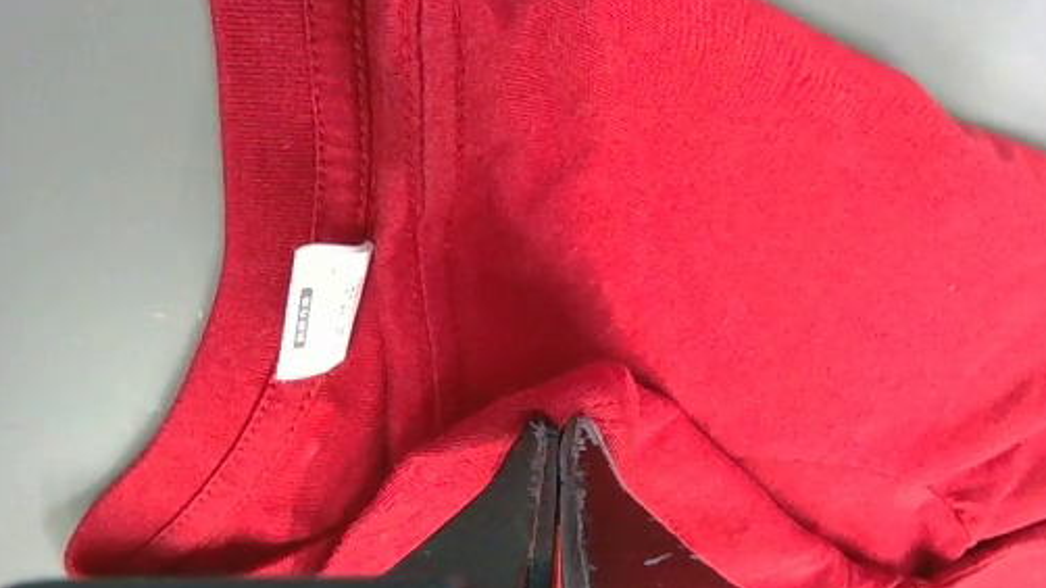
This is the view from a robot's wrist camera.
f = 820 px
Pulling the red cloth seen at <888, 353> toward the side edge of the photo it's farthest from: right or left? Return JSON.

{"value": "left"}

Because of the red cloth seen at <888, 353>, which side of the frame is the safe lane, left or right? Return JSON.

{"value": "left"}

